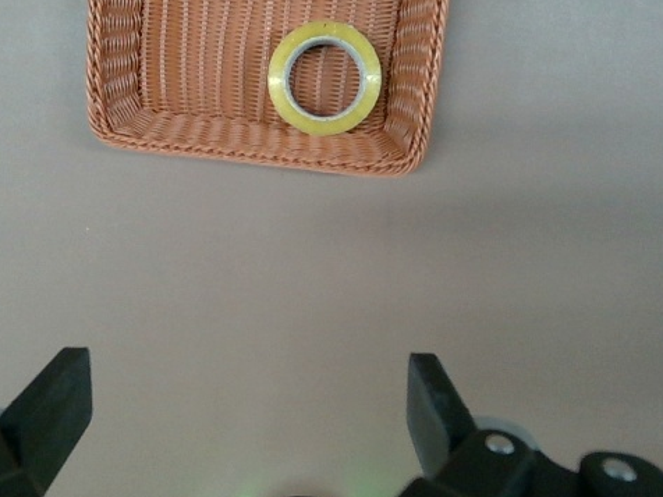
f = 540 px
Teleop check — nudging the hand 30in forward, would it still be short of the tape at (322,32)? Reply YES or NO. NO
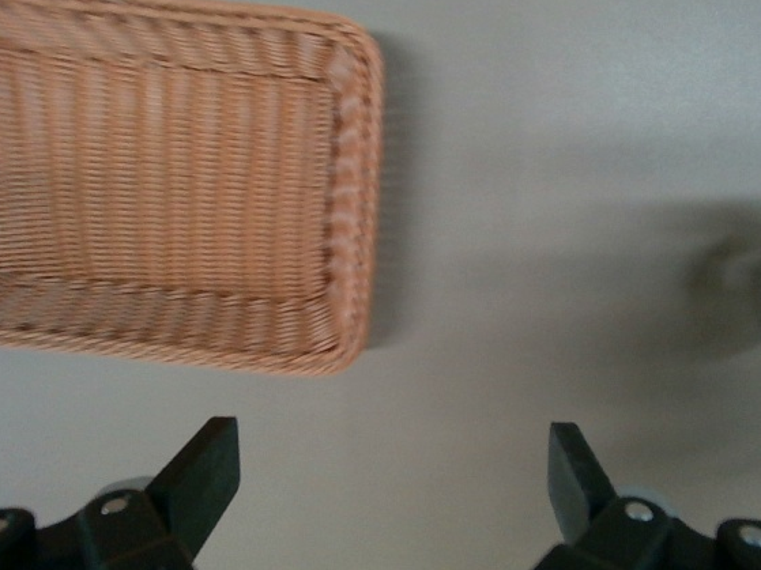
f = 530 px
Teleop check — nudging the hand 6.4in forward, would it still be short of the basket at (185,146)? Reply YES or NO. YES
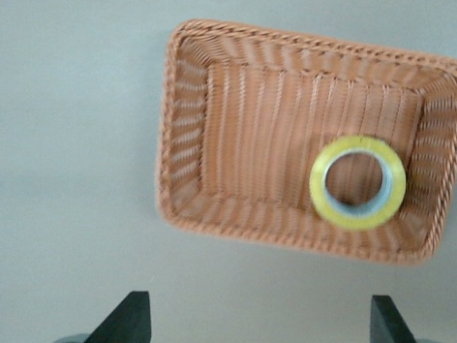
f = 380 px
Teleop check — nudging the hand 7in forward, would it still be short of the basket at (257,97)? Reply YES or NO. YES
